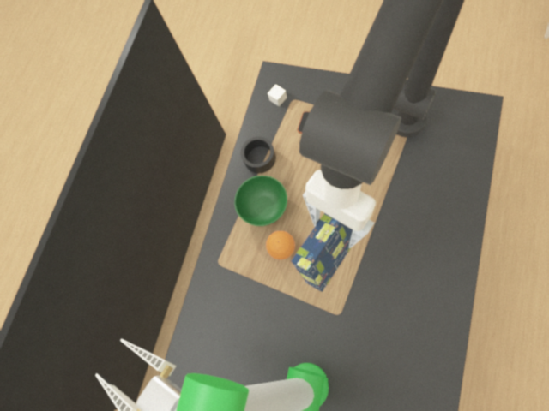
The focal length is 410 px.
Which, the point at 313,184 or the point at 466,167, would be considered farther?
the point at 466,167

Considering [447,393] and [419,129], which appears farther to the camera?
[419,129]

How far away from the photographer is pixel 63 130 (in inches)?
84.21

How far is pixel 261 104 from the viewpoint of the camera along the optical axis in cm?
127.0

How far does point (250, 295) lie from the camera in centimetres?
109.6

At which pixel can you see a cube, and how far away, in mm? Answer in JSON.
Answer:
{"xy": [277, 95], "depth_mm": 1227}

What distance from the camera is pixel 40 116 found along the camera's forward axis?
2.19 metres

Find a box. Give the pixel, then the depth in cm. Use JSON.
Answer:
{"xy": [322, 252], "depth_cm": 71.7}

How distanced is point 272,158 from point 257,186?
0.09 metres

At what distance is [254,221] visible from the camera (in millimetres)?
1134

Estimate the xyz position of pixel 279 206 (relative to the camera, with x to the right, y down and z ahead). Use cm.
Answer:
(1.3, 0.4, 114.6)

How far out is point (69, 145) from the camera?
2.10 metres

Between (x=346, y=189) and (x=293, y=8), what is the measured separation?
1937mm

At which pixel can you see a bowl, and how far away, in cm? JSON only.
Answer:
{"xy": [261, 200], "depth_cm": 116.6}

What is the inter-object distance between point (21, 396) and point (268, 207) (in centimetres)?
78.3

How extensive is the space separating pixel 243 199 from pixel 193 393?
73.2cm

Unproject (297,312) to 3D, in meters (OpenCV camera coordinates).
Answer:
(0.059, 0.277, 1.065)

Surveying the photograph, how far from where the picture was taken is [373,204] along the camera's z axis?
22.83 inches

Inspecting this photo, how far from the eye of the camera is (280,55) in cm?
208.9

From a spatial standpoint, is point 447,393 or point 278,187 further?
point 278,187
